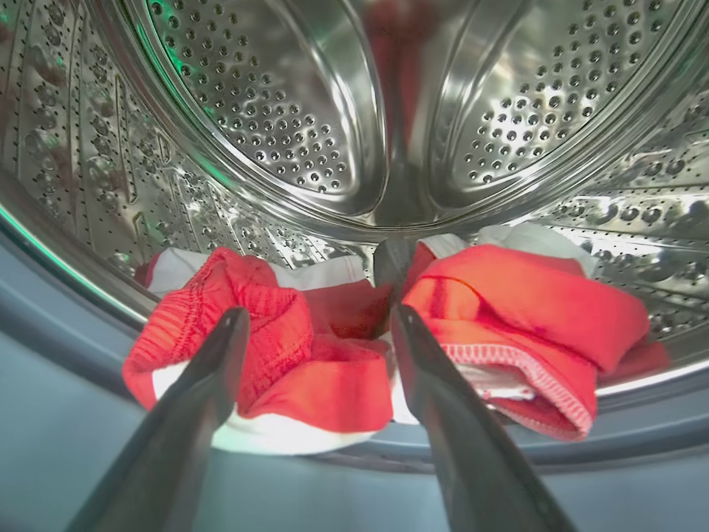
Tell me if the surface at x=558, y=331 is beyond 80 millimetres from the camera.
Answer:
yep
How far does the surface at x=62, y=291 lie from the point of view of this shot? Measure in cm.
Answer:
roughly 14 centimetres
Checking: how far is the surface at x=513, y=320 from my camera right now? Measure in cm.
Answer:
roughly 11 centimetres
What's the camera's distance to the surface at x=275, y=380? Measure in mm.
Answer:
roughly 112 millimetres
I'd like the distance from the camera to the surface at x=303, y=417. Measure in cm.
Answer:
roughly 10 centimetres
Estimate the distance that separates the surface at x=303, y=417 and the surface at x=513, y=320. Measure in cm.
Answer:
roughly 7 centimetres
